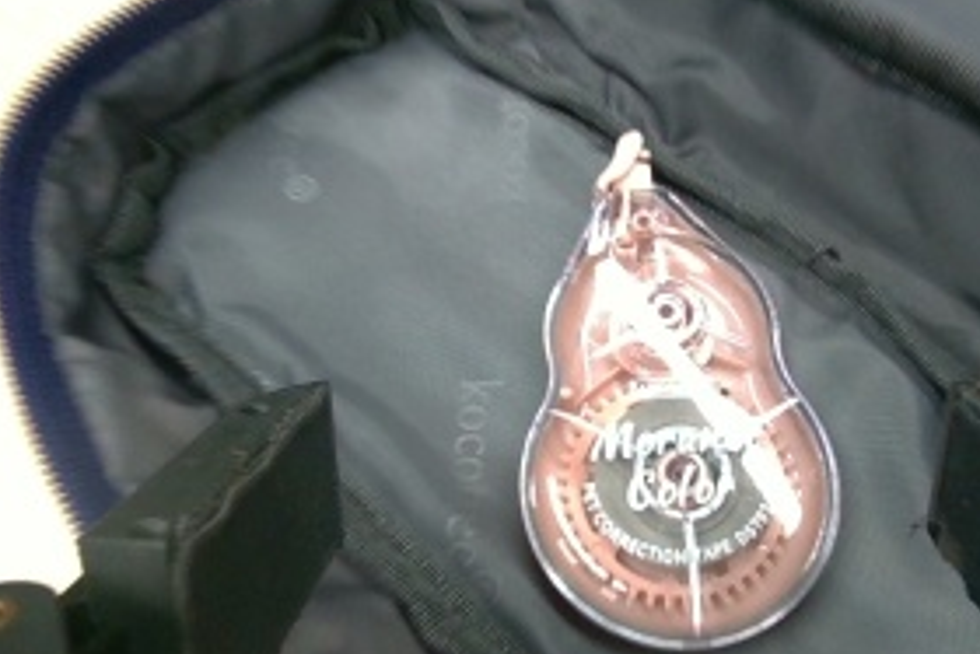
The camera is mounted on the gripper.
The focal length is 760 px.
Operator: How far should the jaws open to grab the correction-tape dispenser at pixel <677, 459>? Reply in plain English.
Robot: The width across the correction-tape dispenser at pixel <677, 459> works out to 5.2 centimetres.
